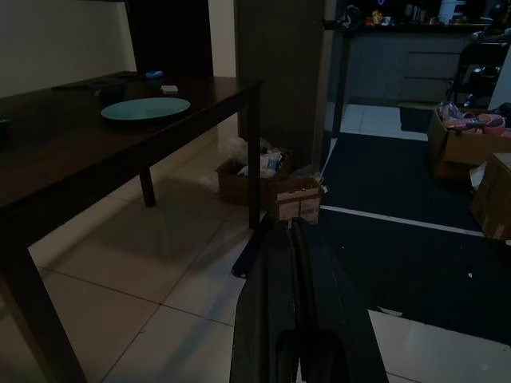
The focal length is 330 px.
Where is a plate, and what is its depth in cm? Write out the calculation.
Location: (139, 109)
Opposite edges: (101, 114), (189, 103)
Apparent span = sqrt((189 - 101)**2 + (114 - 103)**2) = 89 px
True span ~ 20.8 cm
Distance from the camera = focal length * true span / apparent span = 330 * 20.8 / 89 = 77.1 cm
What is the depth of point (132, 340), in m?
1.006
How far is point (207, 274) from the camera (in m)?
1.250
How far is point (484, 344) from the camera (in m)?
0.962
